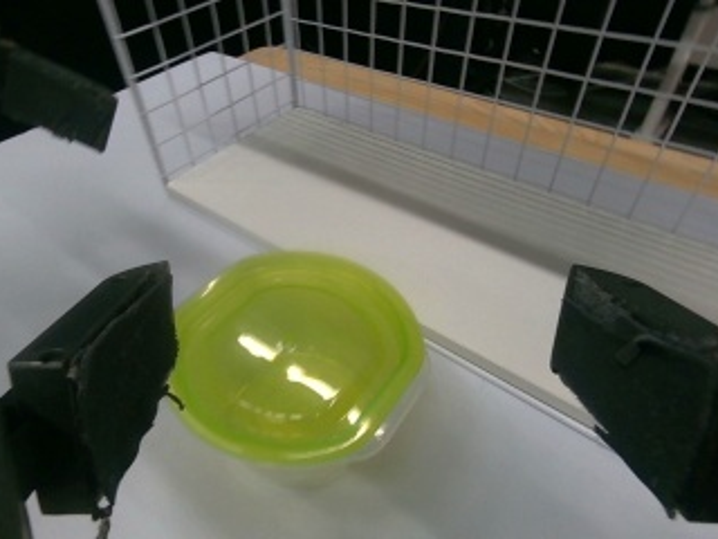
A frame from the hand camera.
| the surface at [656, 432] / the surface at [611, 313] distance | 0.018 meters. |
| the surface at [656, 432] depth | 0.073 meters. |
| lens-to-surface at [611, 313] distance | 0.081 meters. |
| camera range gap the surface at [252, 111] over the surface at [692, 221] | 0.124 meters. |
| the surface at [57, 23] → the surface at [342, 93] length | 0.453 meters. |
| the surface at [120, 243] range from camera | 0.336 meters. |
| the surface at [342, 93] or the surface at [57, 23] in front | The surface at [342, 93]. |
